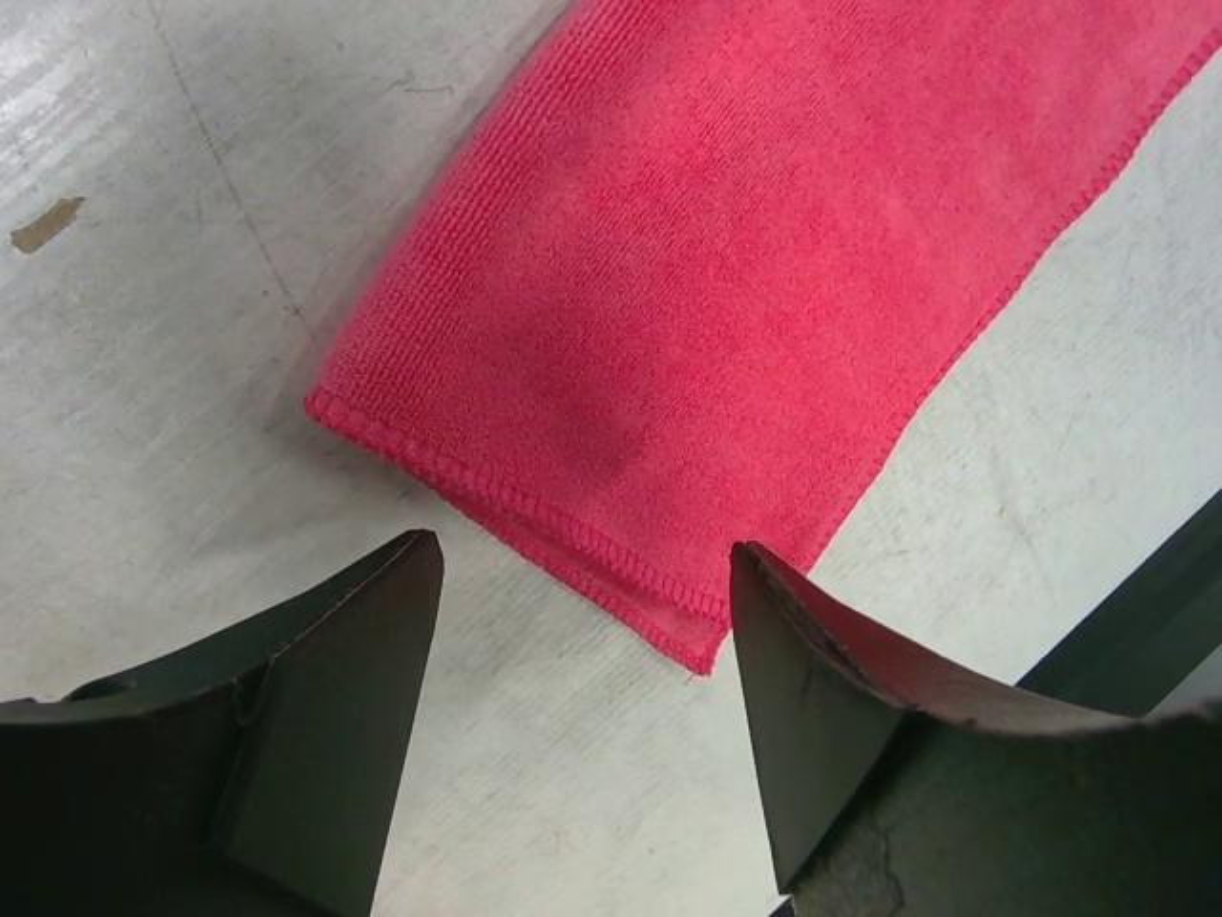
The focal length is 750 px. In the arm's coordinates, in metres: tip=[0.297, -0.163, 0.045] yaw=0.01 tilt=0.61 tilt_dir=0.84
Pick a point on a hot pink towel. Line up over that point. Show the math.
Hot pink towel: at (669, 310)
Spot straight below the gripper: (542, 502)
Offset right in the picture ≈ 0.032 m
Offset up in the picture ≈ 0.039 m
Picture right, in the arm's axes = (cos(yaw), sin(yaw)) = (cos(0.01), sin(0.01)) = (1.000, 0.010)
Picture up, in the arm's axes = (-sin(yaw), cos(yaw)) = (-0.010, 1.000)
Move = offset right × picture right + offset up × picture up = 0.032 × (1.000, 0.010) + 0.039 × (-0.010, 1.000) = (0.032, 0.039) m
Target = tip + move = (0.297, -0.163) + (0.032, 0.039) = (0.329, -0.124) m
Distance to move = √(0.032² + 0.039²) = 0.050 m
Lined up before the move (within 0.02 m)? 0.050 ≥ 0.02, so no
